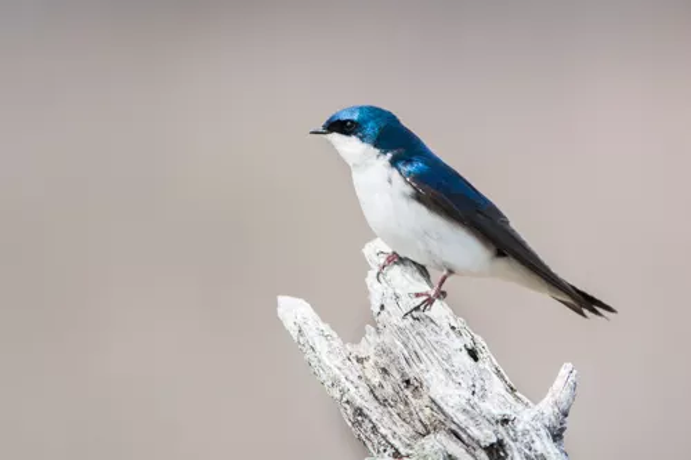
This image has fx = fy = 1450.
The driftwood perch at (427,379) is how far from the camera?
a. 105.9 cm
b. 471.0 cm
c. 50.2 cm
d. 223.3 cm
c
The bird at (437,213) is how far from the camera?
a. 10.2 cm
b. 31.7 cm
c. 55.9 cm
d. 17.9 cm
c
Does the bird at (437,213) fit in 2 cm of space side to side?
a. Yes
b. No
b
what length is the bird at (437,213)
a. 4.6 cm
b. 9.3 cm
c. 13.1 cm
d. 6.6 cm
c
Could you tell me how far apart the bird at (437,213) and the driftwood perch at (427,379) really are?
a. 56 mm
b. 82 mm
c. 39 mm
b
